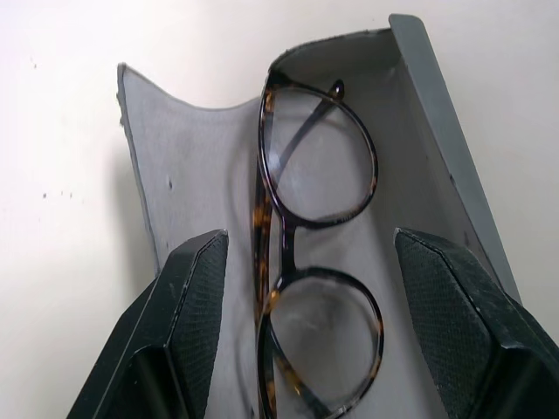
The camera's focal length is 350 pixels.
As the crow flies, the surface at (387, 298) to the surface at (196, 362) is 8.1 cm.
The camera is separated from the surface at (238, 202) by 13.7 cm.
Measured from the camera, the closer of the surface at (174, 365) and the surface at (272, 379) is the surface at (174, 365).
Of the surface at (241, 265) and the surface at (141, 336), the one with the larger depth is the surface at (241, 265).
